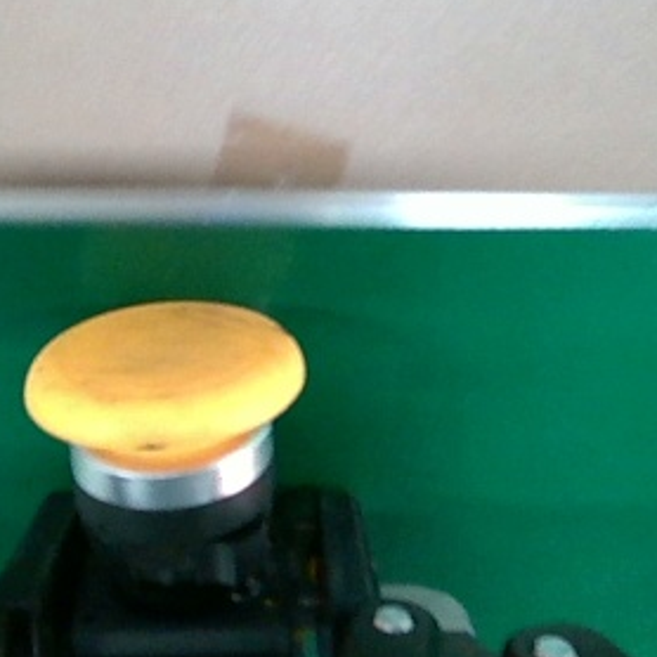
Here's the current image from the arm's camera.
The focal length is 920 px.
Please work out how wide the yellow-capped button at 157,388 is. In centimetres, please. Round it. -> 4 centimetres
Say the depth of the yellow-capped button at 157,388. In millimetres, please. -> The camera is 116 millimetres from the yellow-capped button at 157,388.
